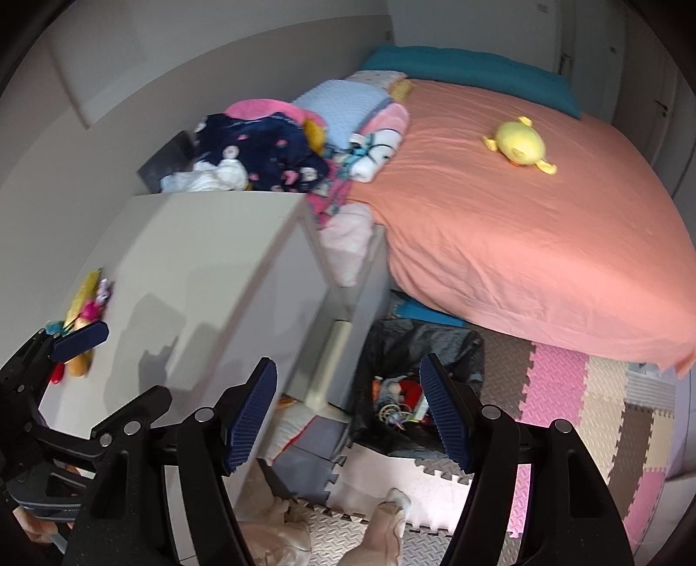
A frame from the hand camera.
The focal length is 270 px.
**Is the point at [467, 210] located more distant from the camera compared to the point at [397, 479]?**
No

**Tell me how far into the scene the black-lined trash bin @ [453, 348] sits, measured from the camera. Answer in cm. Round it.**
68 centimeters

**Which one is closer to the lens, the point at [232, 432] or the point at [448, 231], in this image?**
The point at [232, 432]

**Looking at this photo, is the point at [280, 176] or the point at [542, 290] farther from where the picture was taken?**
The point at [542, 290]

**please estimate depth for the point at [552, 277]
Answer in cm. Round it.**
54 centimeters

